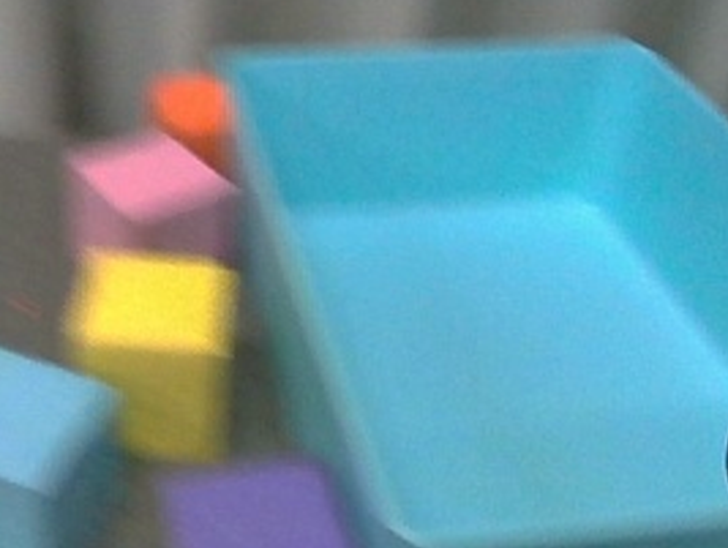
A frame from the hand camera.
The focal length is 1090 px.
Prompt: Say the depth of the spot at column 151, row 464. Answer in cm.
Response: roughly 46.7cm

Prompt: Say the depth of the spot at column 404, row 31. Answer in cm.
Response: roughly 69.8cm

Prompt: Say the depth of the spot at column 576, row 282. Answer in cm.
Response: roughly 60.0cm

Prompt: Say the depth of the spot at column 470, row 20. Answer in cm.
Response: roughly 74.3cm

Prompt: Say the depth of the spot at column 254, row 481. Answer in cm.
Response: roughly 38.6cm

